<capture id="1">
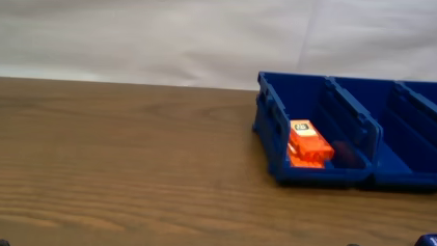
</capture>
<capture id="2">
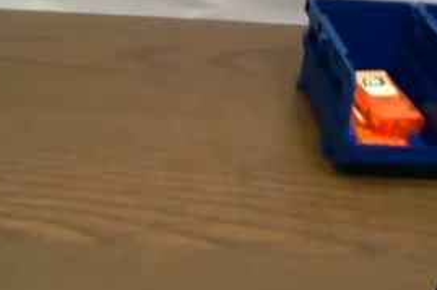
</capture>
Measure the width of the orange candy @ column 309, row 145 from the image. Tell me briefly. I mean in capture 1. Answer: About 4.6 cm across.
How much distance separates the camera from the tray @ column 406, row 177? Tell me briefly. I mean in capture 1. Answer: Around 36.8 cm.
